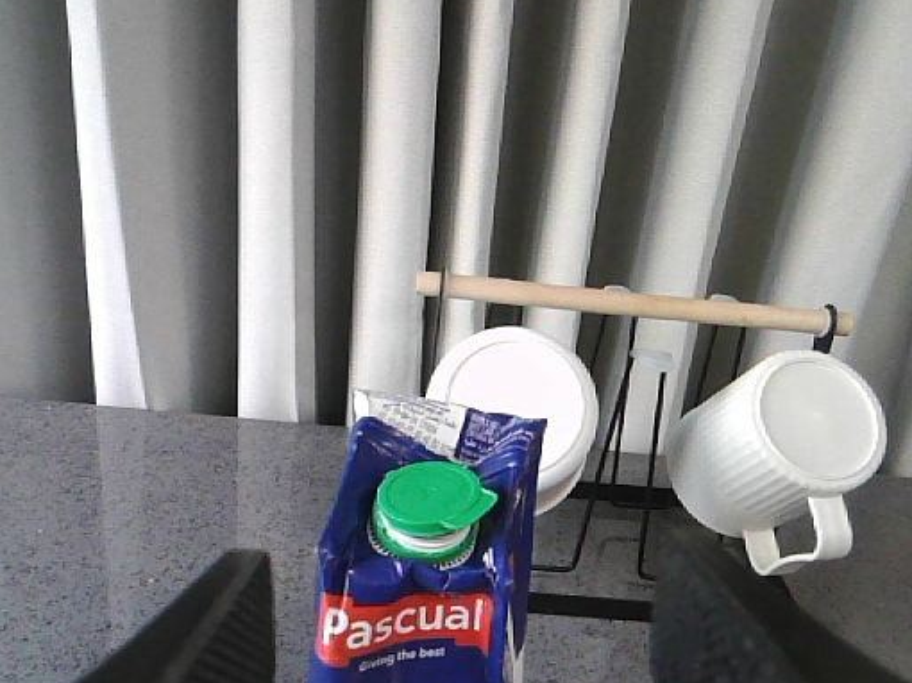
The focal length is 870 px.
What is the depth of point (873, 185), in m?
0.601
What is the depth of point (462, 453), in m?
0.281
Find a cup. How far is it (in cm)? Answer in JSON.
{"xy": [773, 451], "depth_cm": 42.6}
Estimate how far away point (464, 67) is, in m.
0.572
